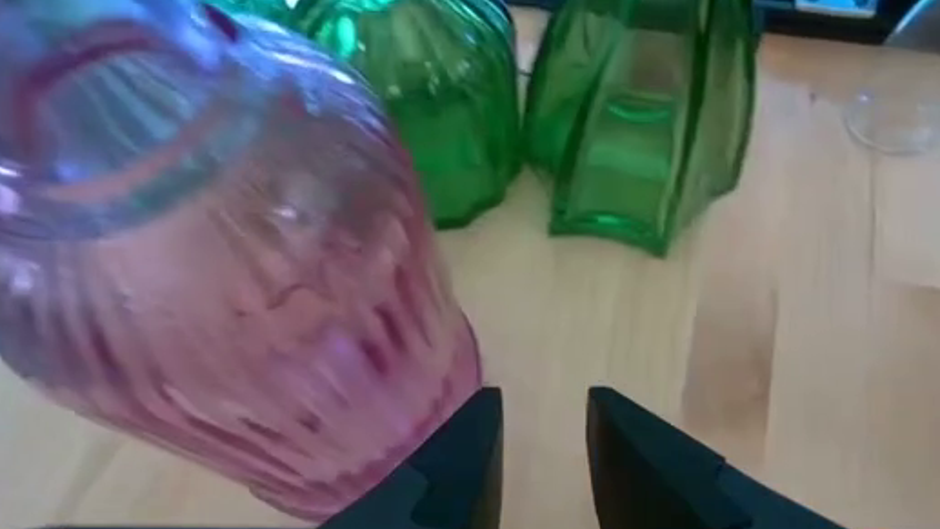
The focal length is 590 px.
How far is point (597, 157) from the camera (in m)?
0.161
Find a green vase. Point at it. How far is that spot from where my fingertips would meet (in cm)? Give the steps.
Where the fingertips would meet: at (541, 411), depth ≈ 11.0 cm
Green vase: at (640, 80), depth ≈ 14.7 cm
Forward = object depth − fingertip depth = 14.7 − 11.0 = 3.7 cm
Right of the fingertips ≈ 2.8 cm
Down from the fingertips ≈ -7.6 cm
Total distance = √(forward² + right² + down²) = √(3.7² + 2.8² + (-7.6)²) = 8.9 cm
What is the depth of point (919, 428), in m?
0.279
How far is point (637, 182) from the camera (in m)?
0.162
